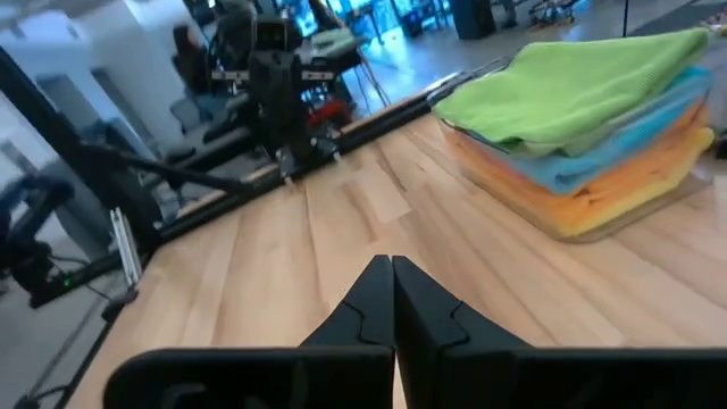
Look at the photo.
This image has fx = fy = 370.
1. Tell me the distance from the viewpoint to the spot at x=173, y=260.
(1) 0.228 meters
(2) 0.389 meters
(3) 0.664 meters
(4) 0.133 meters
3
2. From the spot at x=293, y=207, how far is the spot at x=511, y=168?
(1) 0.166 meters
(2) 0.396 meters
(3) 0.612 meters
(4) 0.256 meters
2
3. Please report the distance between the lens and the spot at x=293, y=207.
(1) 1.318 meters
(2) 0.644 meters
2
